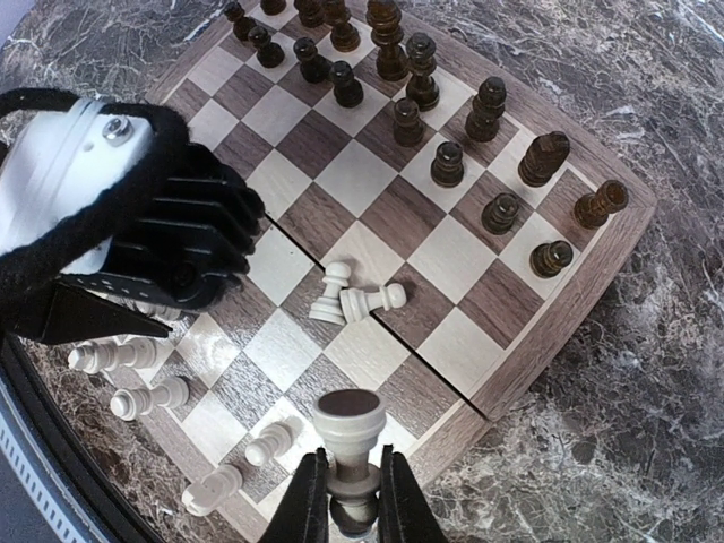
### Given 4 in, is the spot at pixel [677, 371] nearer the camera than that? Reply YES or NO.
NO.

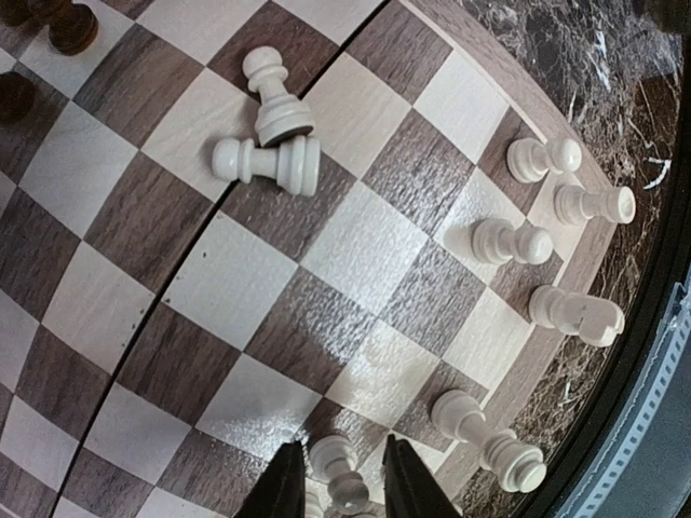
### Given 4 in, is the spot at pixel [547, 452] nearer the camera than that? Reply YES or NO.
NO.

